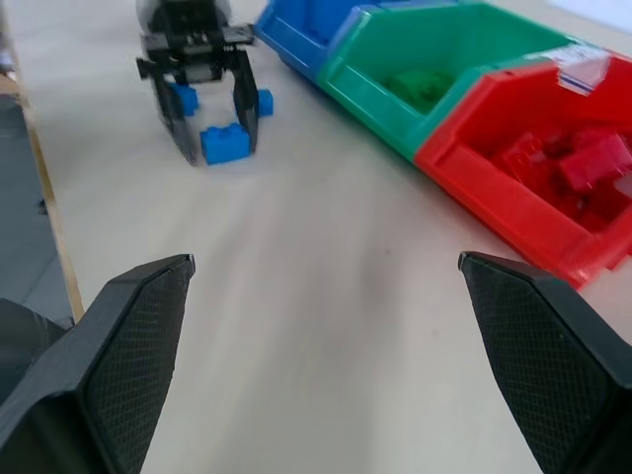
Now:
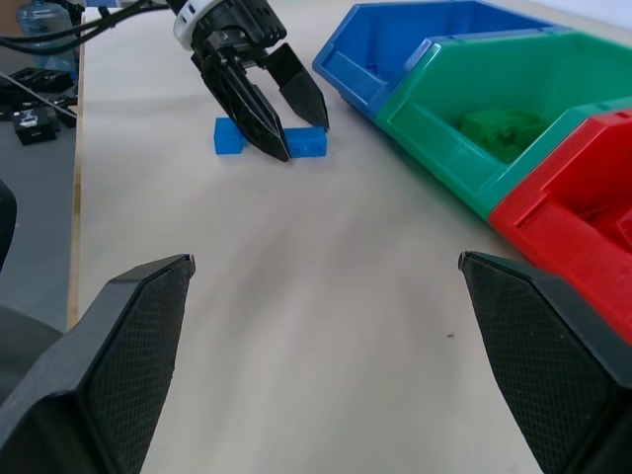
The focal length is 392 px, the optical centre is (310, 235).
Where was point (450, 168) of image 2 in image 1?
[382, 120]
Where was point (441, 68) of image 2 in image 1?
[371, 34]
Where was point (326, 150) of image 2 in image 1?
[273, 109]
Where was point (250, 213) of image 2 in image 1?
[212, 167]
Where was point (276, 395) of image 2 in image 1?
[256, 304]
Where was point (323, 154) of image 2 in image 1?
[271, 113]
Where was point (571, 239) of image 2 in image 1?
[473, 171]
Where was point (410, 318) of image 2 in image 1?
[356, 241]
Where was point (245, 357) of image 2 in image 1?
[226, 280]
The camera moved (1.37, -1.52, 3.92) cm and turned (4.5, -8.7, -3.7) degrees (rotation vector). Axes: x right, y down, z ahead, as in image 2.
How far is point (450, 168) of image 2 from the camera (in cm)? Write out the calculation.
Same point in image 1: (382, 120)
Lens distortion: small
Without the rotation = (382, 120) rotated by (-4.5, 8.7, 3.7) degrees = (450, 156)
Shift in y = 156 − 168 = -12 px
Pixels from centre = 156 − 235 = -79 px
Depth = (focal length × move down − pixels from centre × move ahead) / shift = (392 × (-1.52) − (-79) × 3.92) / (-12) = (-595.84 − (-309.68)) / (-12) = -286.16 / (-12) = 23.8 cm
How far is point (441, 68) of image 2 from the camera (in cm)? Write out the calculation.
Same point in image 1: (371, 34)
Lens distortion: small
Without the rotation = (371, 34) rotated by (-4.5, 8.7, 3.7) degrees = (443, 71)
Shift in y = 71 − 68 = 3 px, too small to triangulate
Depth ≈ 26.7 cm
